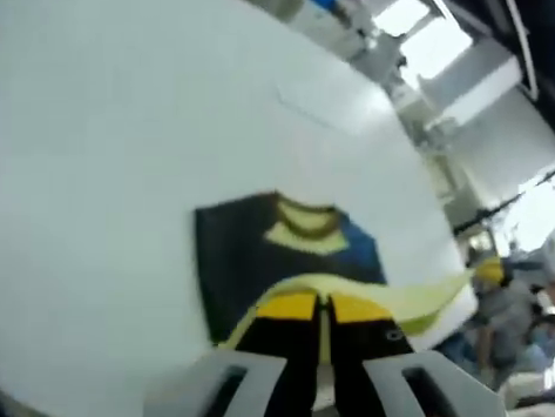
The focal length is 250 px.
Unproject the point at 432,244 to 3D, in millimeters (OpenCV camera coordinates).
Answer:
(448, 117, 628)

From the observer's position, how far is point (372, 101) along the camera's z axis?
3.087 feet

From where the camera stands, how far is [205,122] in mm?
376

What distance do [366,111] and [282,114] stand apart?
0.477m

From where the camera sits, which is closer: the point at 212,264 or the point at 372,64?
the point at 212,264

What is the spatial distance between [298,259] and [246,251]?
3.16 inches

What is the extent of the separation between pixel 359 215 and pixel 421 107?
12.339 feet

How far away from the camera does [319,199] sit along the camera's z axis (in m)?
0.447

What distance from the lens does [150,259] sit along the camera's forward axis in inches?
9.62

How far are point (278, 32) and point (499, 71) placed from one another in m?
4.298

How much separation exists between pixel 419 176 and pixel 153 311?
93.3 cm

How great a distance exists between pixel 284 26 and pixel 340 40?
5.192 ft

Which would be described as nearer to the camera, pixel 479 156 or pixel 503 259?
pixel 503 259

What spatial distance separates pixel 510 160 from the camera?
289.1 cm

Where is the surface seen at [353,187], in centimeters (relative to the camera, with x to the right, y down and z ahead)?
(16.7, -4.6, 53.0)

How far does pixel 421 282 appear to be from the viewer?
0.504m

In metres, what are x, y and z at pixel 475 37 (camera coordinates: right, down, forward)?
(3.767, -3.388, 2.853)

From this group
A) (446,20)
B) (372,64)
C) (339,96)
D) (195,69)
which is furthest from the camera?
(446,20)

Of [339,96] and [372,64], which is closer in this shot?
[339,96]

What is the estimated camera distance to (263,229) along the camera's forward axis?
1.109ft

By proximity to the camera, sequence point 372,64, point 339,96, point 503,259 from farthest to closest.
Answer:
point 372,64 > point 339,96 > point 503,259

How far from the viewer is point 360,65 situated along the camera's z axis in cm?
214.4

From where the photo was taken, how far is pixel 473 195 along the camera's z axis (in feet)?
5.981
